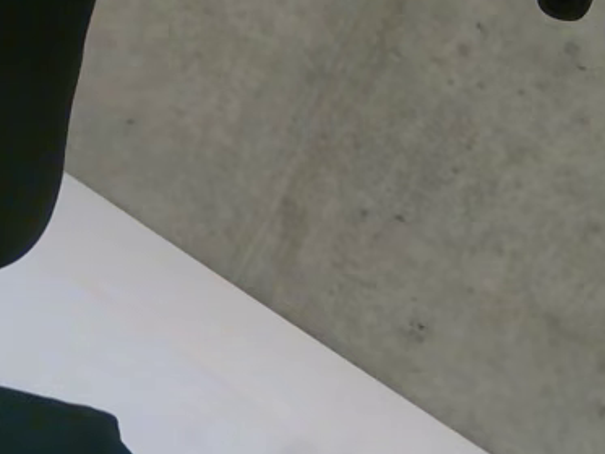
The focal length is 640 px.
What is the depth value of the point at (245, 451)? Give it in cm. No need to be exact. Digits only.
51

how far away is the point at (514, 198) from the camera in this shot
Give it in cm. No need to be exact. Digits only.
63

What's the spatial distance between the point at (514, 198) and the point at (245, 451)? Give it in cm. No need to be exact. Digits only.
35

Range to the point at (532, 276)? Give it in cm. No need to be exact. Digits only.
63

